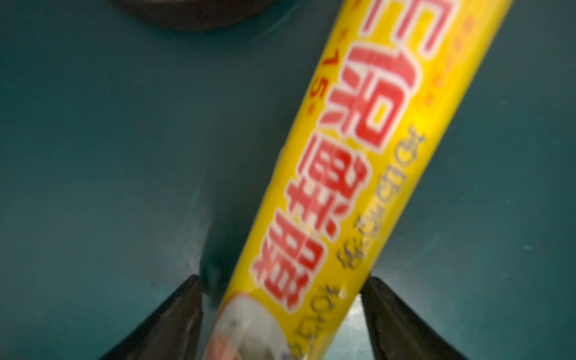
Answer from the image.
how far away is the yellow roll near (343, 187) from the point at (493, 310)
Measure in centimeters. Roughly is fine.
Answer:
Approx. 11 cm.
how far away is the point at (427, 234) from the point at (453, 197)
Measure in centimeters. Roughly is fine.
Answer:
Approx. 2 cm.
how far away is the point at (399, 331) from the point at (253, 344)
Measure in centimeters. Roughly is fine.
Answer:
Approx. 5 cm.
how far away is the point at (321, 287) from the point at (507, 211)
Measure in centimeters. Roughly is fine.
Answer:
Approx. 9 cm.
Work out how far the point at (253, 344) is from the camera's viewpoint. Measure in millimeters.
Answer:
Approx. 65 mm.
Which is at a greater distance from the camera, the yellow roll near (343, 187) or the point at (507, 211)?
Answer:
The point at (507, 211).
